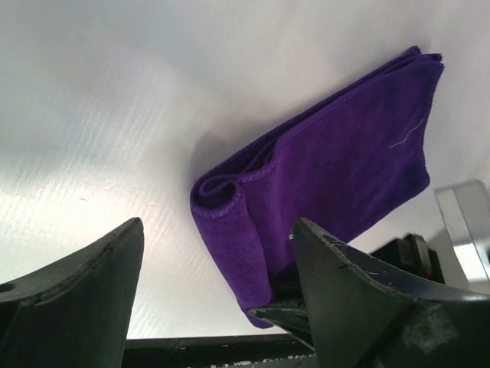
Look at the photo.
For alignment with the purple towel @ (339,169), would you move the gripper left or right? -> right
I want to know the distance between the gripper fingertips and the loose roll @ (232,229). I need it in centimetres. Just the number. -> 5.3
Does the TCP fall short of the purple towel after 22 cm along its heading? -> no
